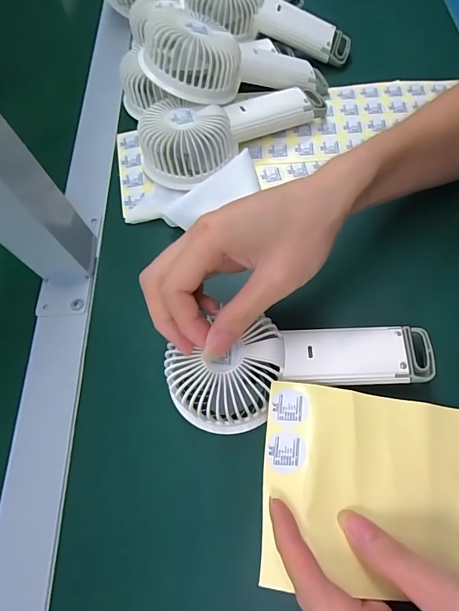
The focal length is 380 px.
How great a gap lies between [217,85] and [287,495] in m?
0.346

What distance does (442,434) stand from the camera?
0.232m

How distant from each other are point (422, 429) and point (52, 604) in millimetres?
490

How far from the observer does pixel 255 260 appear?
0.749ft

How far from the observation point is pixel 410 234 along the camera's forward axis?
31.3 centimetres

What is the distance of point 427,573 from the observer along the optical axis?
0.172m

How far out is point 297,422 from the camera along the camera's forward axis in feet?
0.761

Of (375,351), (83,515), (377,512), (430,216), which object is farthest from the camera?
(83,515)

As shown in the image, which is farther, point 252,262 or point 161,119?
point 161,119

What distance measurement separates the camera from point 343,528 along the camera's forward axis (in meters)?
0.202

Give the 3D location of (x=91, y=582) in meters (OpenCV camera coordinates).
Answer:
(-0.164, 0.346, 0.505)

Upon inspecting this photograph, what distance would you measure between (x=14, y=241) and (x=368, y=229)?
27.5 centimetres

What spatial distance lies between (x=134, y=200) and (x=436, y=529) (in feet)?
1.149

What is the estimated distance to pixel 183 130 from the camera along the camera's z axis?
1.139ft

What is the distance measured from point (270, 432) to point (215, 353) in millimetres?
60

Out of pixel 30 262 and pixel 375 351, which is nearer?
pixel 375 351

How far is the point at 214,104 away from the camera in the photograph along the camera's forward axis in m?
0.359

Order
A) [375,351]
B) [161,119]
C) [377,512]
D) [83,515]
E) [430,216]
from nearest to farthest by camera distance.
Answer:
[377,512] < [375,351] < [430,216] < [161,119] < [83,515]

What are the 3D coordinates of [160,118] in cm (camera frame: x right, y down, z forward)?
(-5.5, -16.3, 35.1)

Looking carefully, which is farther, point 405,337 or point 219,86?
point 219,86

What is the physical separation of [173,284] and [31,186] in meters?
0.121

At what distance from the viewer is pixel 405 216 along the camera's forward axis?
314 millimetres

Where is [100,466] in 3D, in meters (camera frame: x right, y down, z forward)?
(-0.186, 0.247, 0.619)
